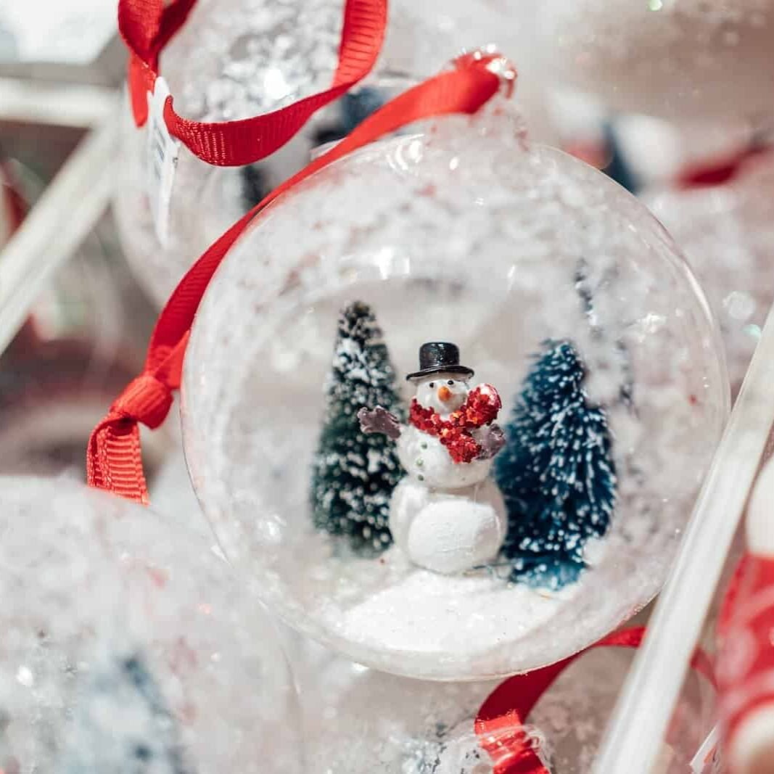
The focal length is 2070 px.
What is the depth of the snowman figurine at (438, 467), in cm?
30.3
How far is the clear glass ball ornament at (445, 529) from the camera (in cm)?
30.3
